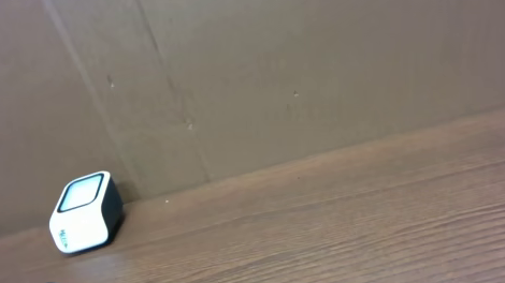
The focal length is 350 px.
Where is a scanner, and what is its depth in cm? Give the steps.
Position in the image: (84, 211)
Opposite edges: (50, 225), (121, 201)
Apparent span = sqrt((121 - 50)^2 + (225 - 201)^2) = 75 px
True span: about 11.9 cm
Distance from the camera = focal length * true span / apparent span = 350 * 11.9 / 75 = 55.5 cm
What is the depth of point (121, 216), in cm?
65.0
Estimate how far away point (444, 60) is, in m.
0.546
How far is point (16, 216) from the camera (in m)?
0.738
